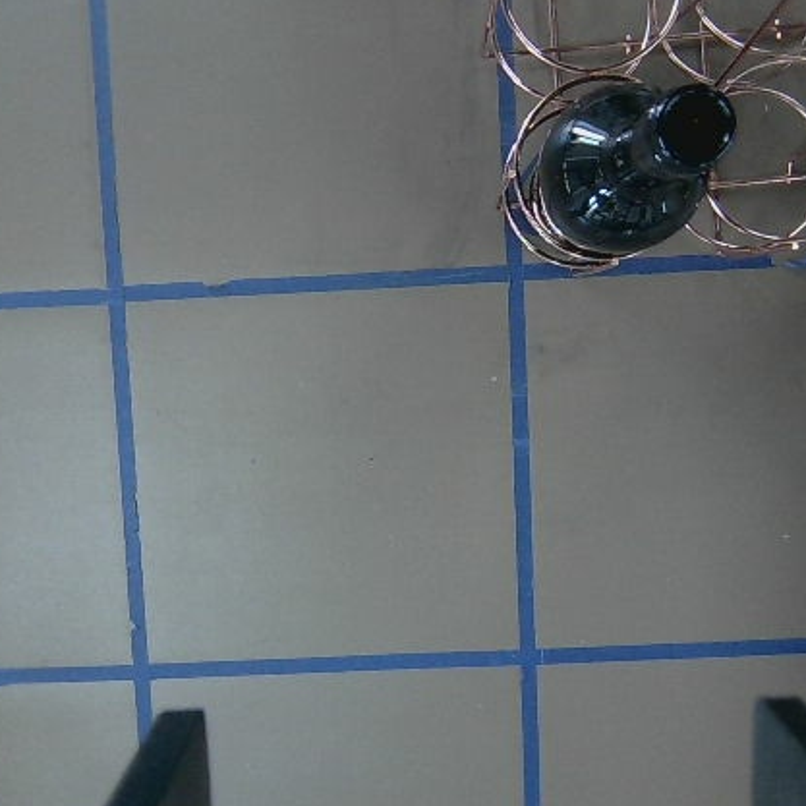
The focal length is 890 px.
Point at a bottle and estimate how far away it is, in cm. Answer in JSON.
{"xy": [621, 178], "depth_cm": 35.0}
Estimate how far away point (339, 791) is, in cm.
57.1
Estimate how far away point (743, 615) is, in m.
0.555
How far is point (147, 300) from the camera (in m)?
0.548
